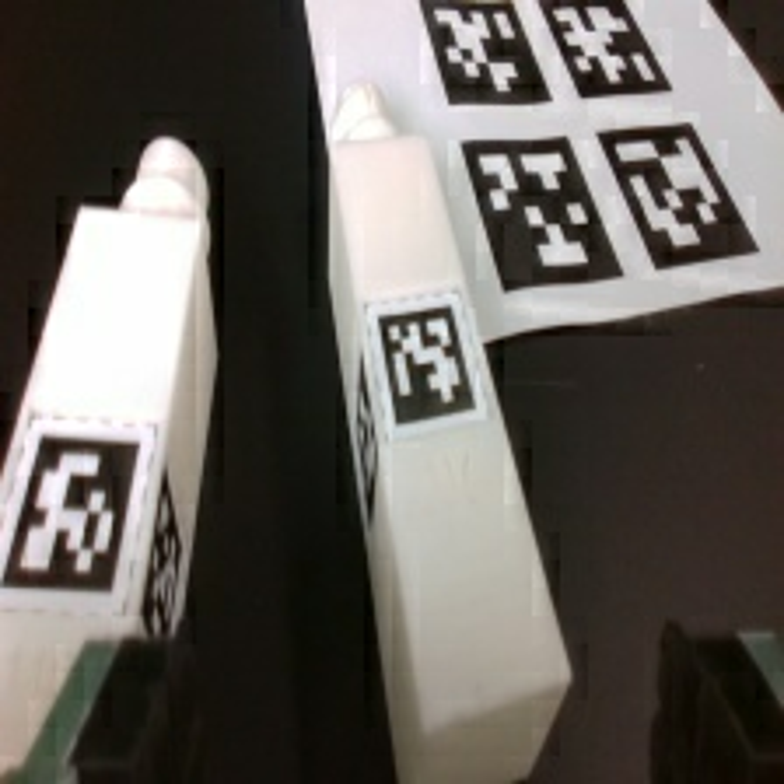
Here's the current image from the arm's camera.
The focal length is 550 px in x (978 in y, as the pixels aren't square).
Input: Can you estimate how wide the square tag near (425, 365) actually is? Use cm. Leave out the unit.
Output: 2.5
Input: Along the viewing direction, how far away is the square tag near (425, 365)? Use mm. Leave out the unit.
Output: 135
